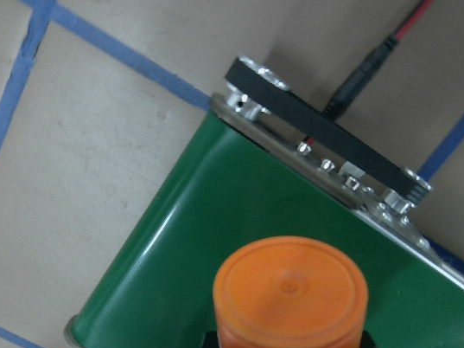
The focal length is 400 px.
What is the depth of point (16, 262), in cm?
28.8
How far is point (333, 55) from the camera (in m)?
0.23
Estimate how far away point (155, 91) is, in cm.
23.7
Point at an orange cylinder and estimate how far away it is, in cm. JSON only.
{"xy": [290, 293], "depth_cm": 11.6}
